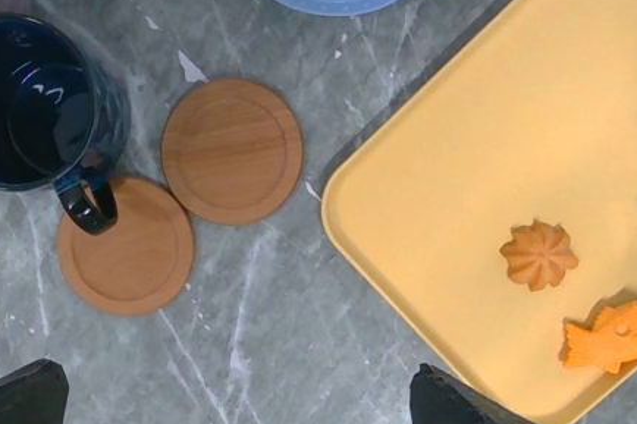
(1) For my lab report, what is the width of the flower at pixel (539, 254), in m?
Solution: Approx. 0.040 m
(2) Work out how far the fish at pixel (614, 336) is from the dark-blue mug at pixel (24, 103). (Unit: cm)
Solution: Approx. 39.6 cm
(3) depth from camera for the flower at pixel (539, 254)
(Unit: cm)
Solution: Approx. 39.3 cm
